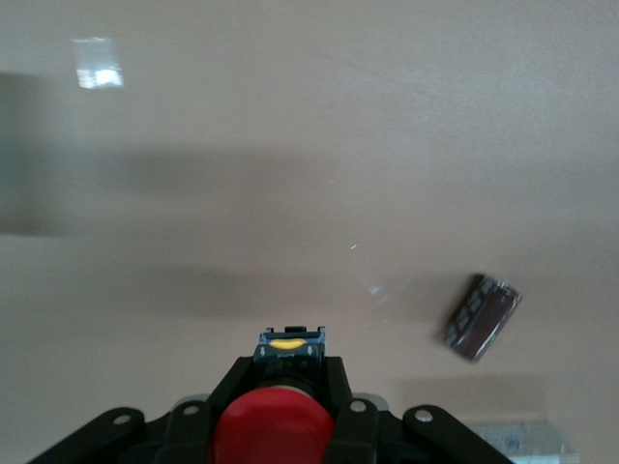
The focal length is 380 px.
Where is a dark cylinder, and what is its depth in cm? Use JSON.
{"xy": [481, 317], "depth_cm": 27.3}
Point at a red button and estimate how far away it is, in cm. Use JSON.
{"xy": [274, 427], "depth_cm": 10.8}
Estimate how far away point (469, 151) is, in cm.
26.0
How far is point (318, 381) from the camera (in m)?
0.142
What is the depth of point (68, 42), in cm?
23.8
